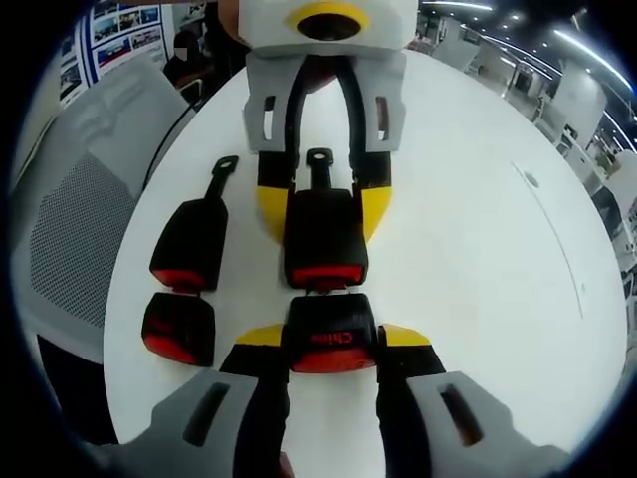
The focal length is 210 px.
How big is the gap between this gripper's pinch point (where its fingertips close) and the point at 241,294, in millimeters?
70

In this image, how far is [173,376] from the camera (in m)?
0.10

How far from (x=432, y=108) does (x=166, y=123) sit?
0.48 meters

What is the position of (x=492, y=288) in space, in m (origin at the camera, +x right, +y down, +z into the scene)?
(0.158, 0.046, 0.148)

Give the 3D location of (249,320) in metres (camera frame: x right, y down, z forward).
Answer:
(-0.052, 0.056, 0.132)

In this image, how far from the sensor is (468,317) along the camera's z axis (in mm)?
135

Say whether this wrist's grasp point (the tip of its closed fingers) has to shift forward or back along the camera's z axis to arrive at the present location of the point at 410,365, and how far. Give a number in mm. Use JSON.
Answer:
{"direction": "back", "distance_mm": 58}

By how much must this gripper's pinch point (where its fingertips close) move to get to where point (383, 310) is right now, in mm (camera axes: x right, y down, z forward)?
(38, -12, 14)

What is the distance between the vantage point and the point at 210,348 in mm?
106

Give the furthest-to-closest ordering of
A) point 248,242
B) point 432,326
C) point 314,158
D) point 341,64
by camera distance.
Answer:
point 314,158
point 248,242
point 432,326
point 341,64

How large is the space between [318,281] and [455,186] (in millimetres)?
194

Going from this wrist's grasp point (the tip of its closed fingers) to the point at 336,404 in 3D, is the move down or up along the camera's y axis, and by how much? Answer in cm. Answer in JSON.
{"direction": "down", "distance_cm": 4.3}

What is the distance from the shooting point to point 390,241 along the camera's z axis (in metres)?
0.17

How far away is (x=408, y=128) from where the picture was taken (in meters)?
0.25

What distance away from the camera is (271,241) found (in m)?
0.17

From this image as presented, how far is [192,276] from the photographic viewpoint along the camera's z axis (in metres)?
0.12

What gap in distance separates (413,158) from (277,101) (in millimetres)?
184

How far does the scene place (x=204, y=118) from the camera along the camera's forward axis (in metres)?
0.29

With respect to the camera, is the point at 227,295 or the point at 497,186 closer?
the point at 227,295

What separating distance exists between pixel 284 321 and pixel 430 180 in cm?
20.2

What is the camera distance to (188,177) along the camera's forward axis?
0.21 metres

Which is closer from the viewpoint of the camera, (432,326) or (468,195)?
(432,326)

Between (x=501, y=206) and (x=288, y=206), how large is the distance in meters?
0.26

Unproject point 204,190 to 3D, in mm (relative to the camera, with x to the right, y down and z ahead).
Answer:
(-128, -52, 195)

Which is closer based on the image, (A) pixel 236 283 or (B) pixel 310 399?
(B) pixel 310 399

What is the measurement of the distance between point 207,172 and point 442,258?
261mm

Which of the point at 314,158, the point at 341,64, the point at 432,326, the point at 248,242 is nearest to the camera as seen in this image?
the point at 341,64
